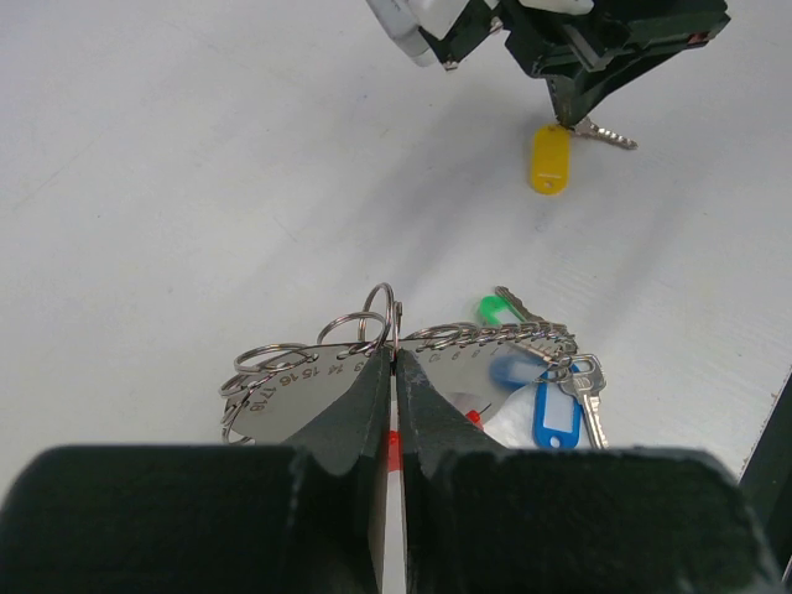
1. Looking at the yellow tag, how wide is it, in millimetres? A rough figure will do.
~22 millimetres.
